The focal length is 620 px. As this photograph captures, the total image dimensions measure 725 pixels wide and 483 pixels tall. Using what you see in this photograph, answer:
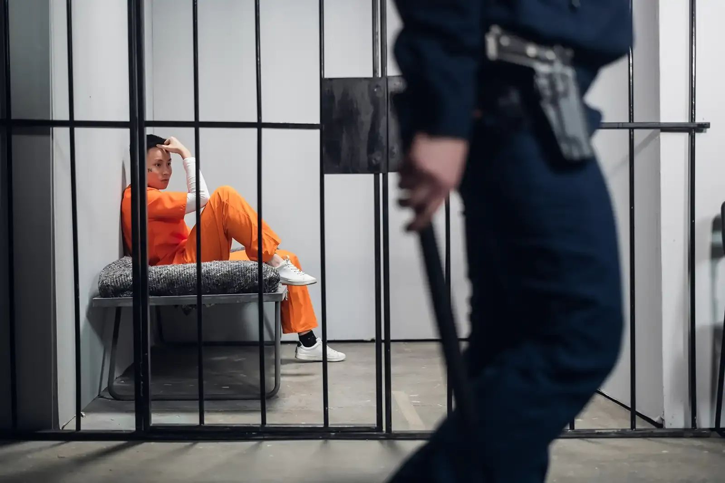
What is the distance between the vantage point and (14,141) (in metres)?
1.98

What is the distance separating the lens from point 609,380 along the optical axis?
2498mm

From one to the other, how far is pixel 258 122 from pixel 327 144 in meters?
0.23

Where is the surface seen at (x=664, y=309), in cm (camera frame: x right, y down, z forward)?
(100, 23, 206)

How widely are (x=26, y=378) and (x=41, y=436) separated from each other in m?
0.19

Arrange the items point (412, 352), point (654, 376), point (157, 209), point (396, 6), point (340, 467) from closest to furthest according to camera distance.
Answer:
point (396, 6) < point (340, 467) < point (654, 376) < point (157, 209) < point (412, 352)

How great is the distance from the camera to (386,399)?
1979 mm

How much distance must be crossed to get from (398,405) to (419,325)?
1370 mm

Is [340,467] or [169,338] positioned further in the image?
[169,338]

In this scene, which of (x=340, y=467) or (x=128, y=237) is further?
(x=128, y=237)

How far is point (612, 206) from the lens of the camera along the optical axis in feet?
2.54

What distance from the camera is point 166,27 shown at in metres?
3.67

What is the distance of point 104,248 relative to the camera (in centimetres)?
273

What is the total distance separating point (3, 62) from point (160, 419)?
1316mm

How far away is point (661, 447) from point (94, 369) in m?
2.12

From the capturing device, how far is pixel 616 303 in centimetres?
73

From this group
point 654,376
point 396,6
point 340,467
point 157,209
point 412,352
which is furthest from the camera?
point 412,352

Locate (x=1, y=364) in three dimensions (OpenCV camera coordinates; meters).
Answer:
(-1.16, 0.40, 1.99)

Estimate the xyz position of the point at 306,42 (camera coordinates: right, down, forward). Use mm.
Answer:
(-336, -1193, 3701)

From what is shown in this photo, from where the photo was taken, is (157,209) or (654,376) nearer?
(654,376)

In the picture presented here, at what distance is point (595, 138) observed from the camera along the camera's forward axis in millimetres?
2547

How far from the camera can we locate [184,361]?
127 inches

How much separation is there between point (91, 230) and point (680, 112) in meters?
2.26
